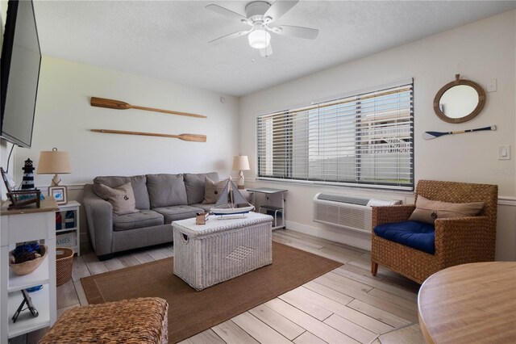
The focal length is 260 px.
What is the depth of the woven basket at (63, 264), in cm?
229.7
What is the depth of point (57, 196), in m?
3.049
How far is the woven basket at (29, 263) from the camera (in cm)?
148.3
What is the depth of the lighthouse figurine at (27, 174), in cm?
250.0
